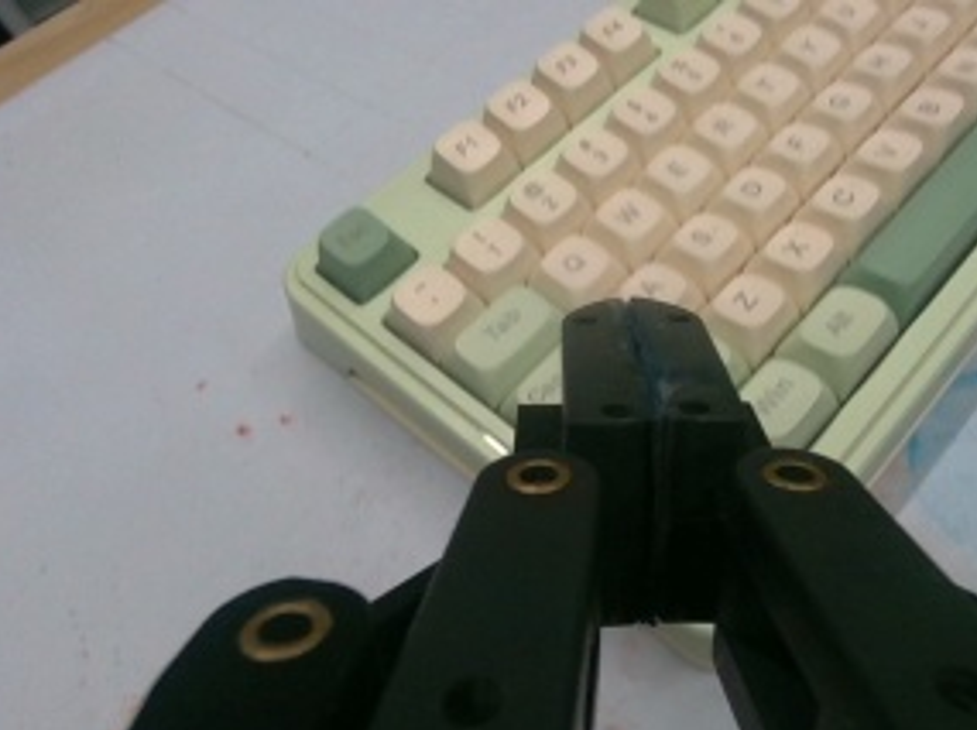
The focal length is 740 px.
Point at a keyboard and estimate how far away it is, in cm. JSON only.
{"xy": [807, 166], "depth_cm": 17.8}
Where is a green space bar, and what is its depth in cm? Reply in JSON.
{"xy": [920, 245], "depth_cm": 16.2}
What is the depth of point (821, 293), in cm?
16.5
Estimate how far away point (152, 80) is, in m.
0.300
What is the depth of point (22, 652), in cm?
17.4
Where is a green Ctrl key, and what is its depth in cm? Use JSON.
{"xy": [365, 255], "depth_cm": 17.4}
